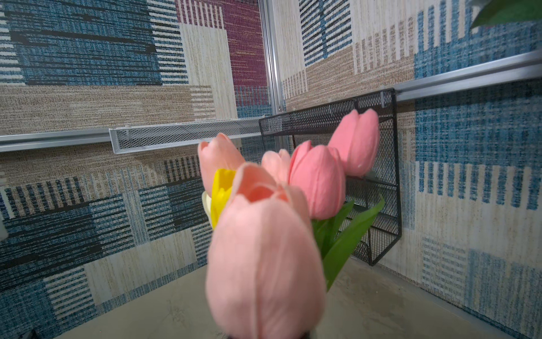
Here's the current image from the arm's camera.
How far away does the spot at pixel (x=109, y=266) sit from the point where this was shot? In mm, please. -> 501 mm
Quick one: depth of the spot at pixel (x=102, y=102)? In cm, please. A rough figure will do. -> 46 cm
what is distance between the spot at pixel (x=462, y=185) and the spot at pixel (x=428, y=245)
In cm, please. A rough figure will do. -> 14 cm
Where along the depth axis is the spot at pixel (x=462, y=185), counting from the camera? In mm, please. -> 339 mm
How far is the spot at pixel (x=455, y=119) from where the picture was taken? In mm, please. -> 329 mm
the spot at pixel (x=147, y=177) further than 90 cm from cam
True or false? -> false
